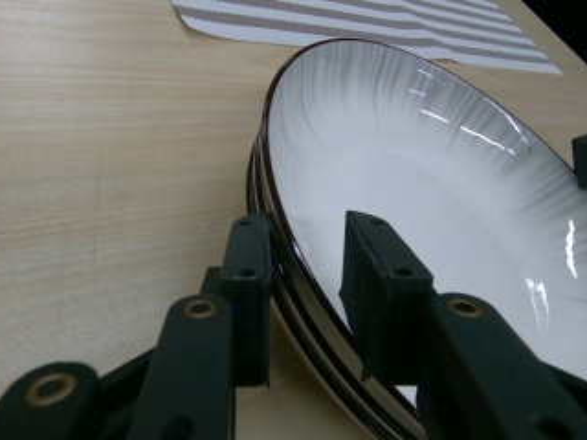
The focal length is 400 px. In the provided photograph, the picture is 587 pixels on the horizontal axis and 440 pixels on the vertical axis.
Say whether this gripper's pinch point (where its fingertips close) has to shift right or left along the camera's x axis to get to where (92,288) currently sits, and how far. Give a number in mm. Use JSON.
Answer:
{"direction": "left", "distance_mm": 68}

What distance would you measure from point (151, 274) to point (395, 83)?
149 mm

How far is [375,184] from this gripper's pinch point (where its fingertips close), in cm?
8.8

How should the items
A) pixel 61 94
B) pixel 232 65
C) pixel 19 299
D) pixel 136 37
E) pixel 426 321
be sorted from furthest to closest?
pixel 232 65, pixel 136 37, pixel 61 94, pixel 19 299, pixel 426 321

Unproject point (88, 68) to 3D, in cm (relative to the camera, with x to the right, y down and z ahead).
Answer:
(-8.9, -6.6, 17.0)

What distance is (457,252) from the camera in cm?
19.2

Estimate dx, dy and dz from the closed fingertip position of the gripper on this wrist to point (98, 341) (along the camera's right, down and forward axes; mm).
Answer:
(-63, 29, 2)

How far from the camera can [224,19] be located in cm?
23.3

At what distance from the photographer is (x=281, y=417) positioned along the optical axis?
128 millimetres

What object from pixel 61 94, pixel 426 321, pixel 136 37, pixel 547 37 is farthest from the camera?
pixel 547 37

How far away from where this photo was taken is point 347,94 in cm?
18.8

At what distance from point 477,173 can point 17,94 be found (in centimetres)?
21.6

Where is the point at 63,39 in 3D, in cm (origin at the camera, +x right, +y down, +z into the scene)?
(-10.3, -8.0, 17.2)

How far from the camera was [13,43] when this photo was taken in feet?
0.523

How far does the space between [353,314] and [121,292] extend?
0.255ft

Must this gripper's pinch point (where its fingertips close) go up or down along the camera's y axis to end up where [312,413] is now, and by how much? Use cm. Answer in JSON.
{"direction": "down", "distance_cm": 5.7}

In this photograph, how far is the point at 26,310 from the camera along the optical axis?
112 mm

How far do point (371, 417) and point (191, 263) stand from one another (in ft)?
0.268

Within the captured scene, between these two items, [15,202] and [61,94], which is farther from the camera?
[61,94]

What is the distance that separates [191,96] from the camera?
18.8 centimetres

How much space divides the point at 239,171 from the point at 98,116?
6.2cm

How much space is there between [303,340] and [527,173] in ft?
0.569

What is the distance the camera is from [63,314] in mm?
116

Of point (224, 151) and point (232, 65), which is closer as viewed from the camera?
point (224, 151)

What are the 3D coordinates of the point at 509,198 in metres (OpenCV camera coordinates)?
(0.112, -0.011, 0.210)

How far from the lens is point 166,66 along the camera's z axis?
191 millimetres

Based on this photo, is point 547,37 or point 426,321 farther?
point 547,37
